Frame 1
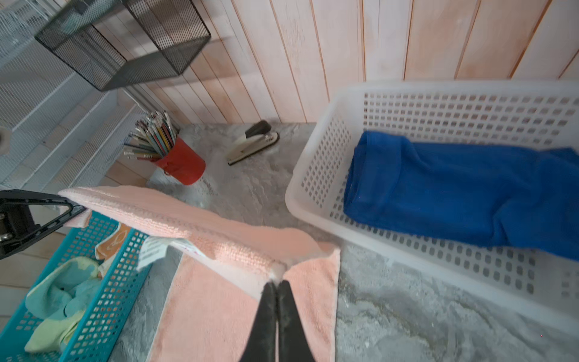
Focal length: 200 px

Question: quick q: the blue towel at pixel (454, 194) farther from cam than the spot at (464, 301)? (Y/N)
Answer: Y

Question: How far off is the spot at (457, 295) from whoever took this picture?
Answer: about 26.6 centimetres

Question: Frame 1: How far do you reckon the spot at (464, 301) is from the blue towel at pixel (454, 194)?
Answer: about 13.5 centimetres

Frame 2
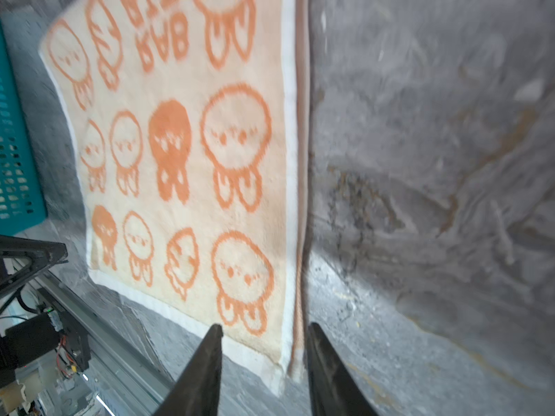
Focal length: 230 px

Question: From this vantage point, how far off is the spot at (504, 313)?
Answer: about 9.3 centimetres

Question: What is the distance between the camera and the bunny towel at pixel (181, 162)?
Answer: about 15.9 centimetres

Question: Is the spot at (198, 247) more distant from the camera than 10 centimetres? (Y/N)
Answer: Y

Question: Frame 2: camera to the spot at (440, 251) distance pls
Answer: about 9.9 centimetres

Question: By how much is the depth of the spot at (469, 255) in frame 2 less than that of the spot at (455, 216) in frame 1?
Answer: 19.9 centimetres

